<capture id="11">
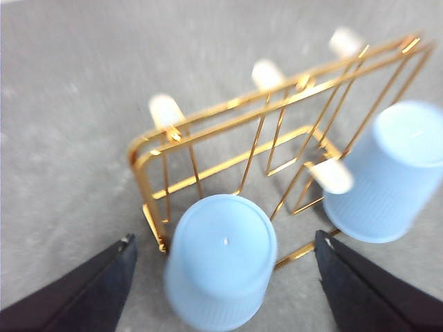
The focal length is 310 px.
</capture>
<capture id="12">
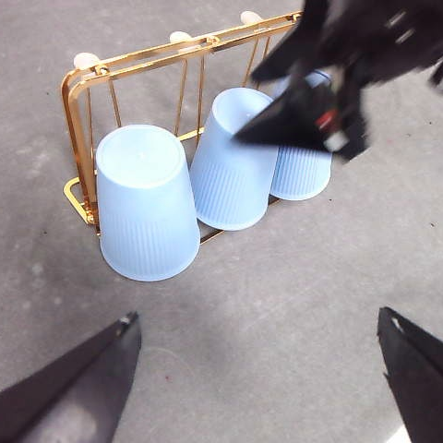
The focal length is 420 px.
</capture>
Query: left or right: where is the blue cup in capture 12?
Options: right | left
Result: left
